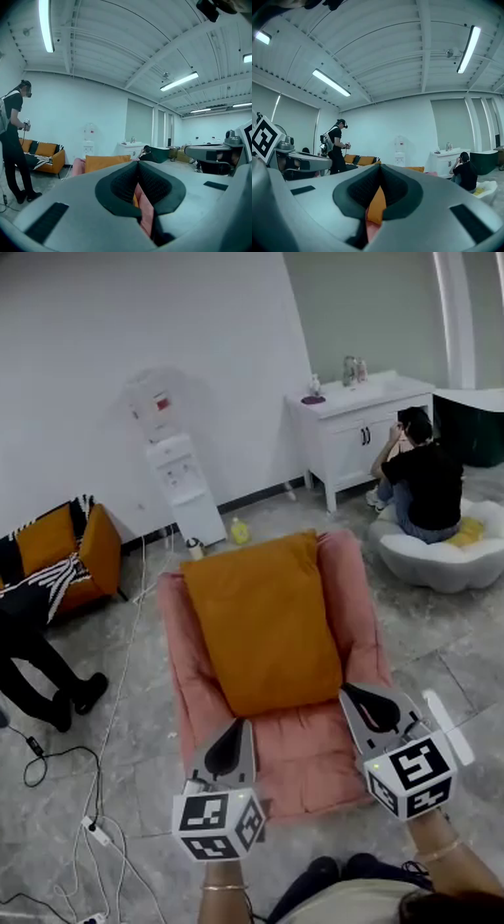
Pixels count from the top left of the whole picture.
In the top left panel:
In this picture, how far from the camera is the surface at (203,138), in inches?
Roughly 139.3 in from the viewpoint.

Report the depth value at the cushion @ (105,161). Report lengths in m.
About 0.592 m from the camera.

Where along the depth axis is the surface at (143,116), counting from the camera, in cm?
Close to 348.9 cm.

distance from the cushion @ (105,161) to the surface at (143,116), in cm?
It comes to 314.4 cm.

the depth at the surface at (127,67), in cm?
The surface at (127,67) sits about 191.9 cm away.

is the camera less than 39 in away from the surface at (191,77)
No.

